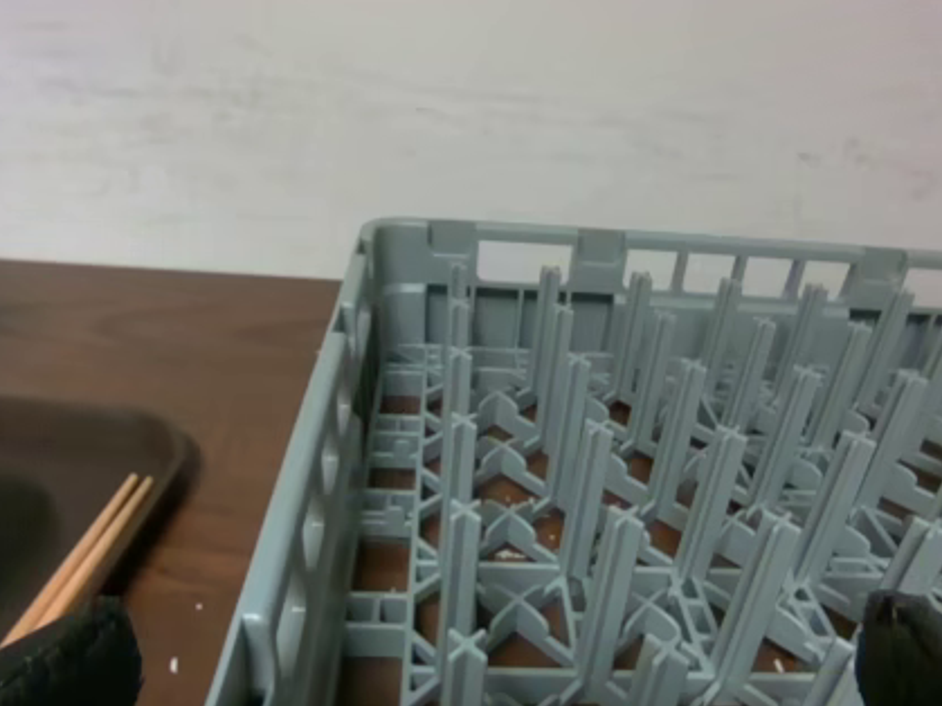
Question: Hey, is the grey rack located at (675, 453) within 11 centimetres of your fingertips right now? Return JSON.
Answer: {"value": false}

